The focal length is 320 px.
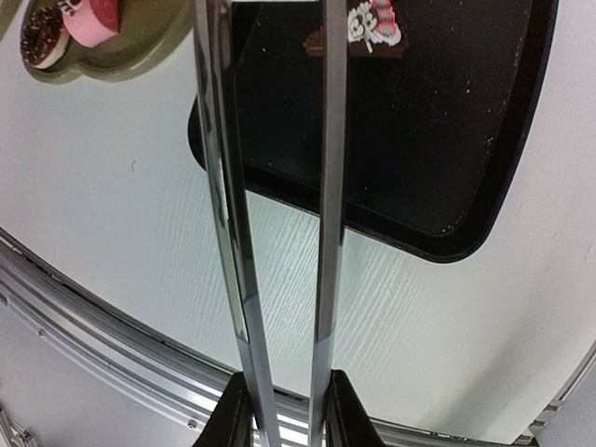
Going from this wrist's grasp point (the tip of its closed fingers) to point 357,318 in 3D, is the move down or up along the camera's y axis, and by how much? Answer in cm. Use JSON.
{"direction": "down", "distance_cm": 2.9}

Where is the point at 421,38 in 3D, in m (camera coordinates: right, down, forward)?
(0.100, -0.143, 0.205)

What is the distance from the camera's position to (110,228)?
286mm

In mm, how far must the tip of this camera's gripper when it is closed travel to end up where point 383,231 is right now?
156

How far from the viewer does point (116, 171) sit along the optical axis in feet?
0.888

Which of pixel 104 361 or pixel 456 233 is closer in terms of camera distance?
pixel 456 233

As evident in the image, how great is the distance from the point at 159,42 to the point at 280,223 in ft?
0.607

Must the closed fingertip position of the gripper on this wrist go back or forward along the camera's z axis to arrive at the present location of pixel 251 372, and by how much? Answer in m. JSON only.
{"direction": "back", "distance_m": 0.022}

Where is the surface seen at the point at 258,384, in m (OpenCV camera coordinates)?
(-0.008, 0.039, 0.072)

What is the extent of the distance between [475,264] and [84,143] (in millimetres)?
382

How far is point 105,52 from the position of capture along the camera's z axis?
237 mm

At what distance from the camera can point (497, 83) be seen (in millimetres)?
201

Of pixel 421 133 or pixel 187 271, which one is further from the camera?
pixel 187 271

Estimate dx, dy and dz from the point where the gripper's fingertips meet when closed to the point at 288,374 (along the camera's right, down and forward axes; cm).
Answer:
(-0.3, 9.6, 19.8)

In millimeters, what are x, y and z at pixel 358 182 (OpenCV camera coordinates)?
(50, -31, 238)

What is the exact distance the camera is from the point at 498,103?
0.672ft

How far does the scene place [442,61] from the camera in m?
0.206

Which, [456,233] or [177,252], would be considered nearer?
[456,233]

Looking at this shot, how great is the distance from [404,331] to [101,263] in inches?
12.21

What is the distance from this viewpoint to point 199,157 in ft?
0.758

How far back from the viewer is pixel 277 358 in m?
0.288

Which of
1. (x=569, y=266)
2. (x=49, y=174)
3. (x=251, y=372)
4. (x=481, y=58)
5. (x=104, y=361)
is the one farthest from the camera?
(x=104, y=361)

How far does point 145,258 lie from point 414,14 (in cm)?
32.0

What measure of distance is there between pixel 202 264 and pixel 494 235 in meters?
0.254

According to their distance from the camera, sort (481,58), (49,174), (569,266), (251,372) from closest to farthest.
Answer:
1. (251,372)
2. (481,58)
3. (569,266)
4. (49,174)

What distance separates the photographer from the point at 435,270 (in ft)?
0.803

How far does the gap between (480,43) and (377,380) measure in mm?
314
